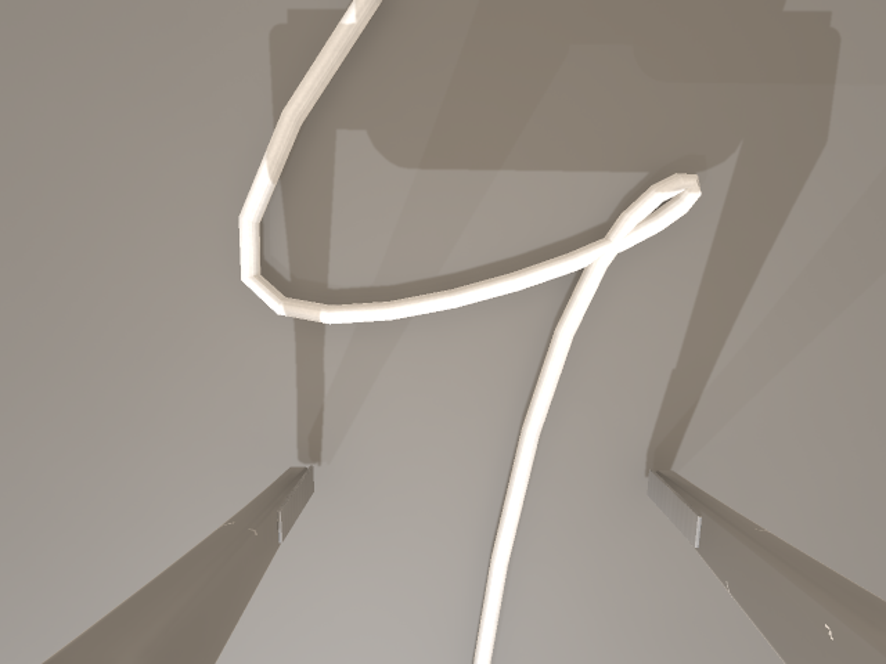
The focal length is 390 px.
(1) Measured only along the gripper's pointing direction, how far away from the fingertips is pixel 36,50 in inches?
Solution: approx. 0.3 inches
(2) Quick check: fingertips to pixel 31,328, along the approach axis, how far in inches?
Solution: approx. 0.3 inches
(3) Is pixel 49,299 inside 3 inches of the manipulator's finger tips? True or false?
Solution: false
(4) Which way, and how far, should the hand shift sideways to be centered on pixel 36,50 in inches?
Solution: 5.0 inches left
(5) Which way to pixel 31,328 from the tool tip, left or right?
Solution: left
